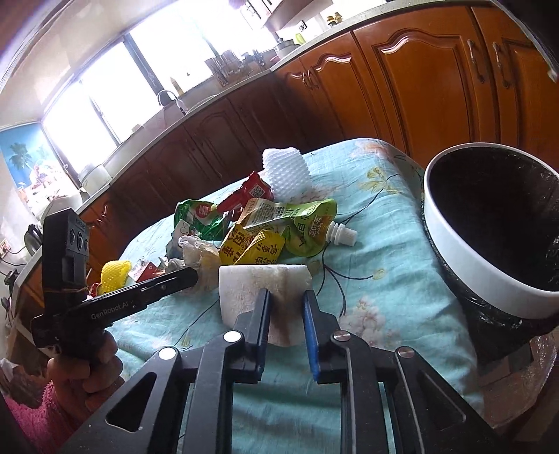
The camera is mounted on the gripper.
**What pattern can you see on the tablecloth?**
It has a pattern of thin, dark curving lines, like stems or branches.

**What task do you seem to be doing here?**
Clearing items off a table

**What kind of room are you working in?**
It looks like a kitchen, with wooden cabinets along the wall and a tap by the windows.

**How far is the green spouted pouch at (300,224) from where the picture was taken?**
Around 20.7 centimeters

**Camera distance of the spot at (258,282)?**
Around 13.4 centimeters

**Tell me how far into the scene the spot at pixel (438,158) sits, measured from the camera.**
Around 16.8 centimeters

